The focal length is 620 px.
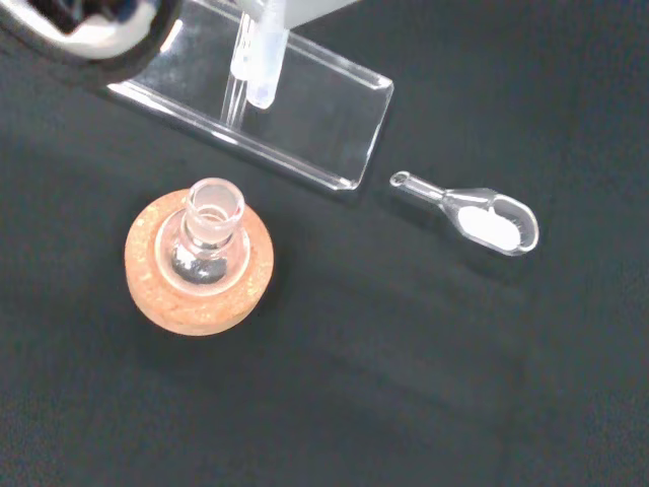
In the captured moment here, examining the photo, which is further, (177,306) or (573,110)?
(573,110)

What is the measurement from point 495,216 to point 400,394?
13.9 centimetres

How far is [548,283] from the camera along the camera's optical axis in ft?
1.40

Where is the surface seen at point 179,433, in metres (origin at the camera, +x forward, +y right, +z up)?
(0.326, -0.077, -0.099)

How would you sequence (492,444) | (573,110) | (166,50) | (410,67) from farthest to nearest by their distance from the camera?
(573,110) → (410,67) → (166,50) → (492,444)

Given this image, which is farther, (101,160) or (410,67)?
(410,67)

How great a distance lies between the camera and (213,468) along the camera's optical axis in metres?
0.33

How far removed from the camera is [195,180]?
38.0 cm

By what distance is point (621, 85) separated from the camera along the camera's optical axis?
518 millimetres

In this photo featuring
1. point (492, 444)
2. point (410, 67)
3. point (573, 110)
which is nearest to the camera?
point (492, 444)

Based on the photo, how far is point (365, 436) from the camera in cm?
35.3

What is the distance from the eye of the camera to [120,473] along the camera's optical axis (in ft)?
1.02

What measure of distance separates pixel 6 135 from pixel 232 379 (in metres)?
0.19

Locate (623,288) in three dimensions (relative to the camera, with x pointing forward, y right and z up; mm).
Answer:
(443, 210, -31)

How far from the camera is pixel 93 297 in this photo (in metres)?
0.34

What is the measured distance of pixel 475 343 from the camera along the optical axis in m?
0.39

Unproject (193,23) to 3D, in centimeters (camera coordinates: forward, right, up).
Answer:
(41.8, -9.0, 14.8)

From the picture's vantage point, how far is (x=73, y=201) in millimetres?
355

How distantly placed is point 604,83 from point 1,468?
1.643 feet

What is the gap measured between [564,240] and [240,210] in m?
0.26

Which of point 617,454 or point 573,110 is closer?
point 617,454

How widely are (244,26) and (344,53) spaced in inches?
3.16

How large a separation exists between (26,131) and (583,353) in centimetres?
37.4
